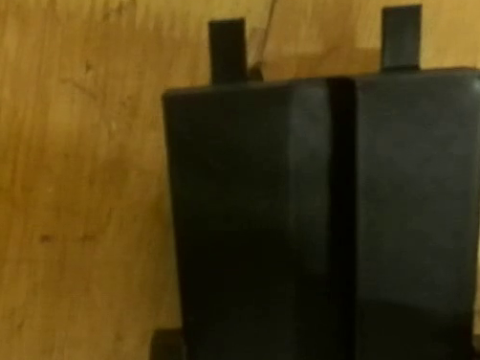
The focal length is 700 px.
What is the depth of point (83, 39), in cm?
16.9
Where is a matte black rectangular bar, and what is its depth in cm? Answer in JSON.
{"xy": [420, 107], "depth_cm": 13.8}
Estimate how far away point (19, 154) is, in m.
0.176
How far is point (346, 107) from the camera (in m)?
0.142
